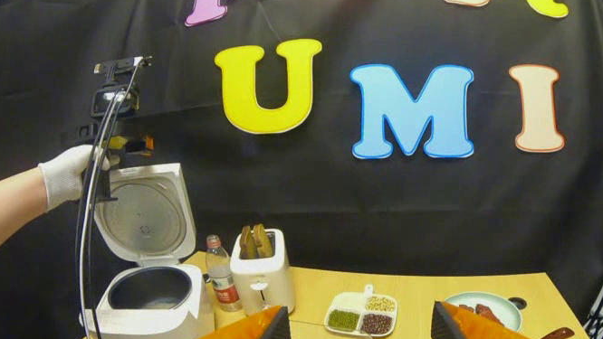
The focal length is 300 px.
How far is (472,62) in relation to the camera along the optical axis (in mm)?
674

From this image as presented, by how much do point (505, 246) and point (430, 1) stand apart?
2.900ft

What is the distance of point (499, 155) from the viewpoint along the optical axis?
67.9 cm

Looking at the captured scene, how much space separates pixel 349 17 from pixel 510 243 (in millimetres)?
914

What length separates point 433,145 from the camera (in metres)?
0.74

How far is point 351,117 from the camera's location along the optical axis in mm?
796

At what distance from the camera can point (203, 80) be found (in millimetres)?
890

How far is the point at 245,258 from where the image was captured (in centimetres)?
62.0

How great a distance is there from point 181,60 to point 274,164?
541 mm

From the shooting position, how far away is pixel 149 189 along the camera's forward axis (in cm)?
54.4

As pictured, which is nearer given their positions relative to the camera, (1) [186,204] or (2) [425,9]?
(1) [186,204]

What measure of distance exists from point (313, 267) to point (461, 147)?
616 millimetres

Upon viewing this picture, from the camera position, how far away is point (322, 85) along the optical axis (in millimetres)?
805

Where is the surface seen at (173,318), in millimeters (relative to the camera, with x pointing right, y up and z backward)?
(-229, -269, -395)

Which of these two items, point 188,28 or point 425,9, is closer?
point 425,9

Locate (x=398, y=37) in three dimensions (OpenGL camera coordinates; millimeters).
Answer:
(256, 436, -725)

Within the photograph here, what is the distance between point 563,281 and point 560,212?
0.28 meters

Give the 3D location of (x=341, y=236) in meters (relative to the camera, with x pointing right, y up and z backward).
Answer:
(0.117, -0.228, -0.851)

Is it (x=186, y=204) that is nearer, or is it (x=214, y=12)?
(x=186, y=204)

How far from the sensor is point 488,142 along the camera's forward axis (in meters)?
0.69

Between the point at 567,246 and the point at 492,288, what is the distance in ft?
1.14
